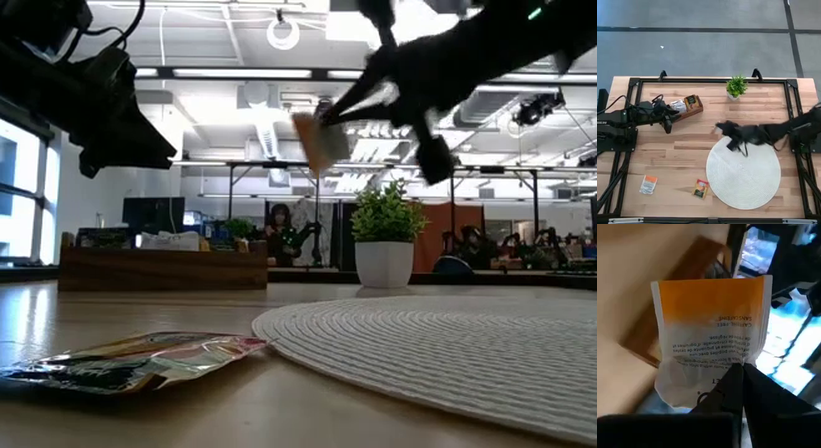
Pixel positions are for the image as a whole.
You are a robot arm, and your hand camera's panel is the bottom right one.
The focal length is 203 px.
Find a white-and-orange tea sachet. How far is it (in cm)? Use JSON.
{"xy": [709, 324], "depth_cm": 11.9}
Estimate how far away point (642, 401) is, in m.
0.437
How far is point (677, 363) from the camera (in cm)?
12.4
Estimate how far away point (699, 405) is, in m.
0.062
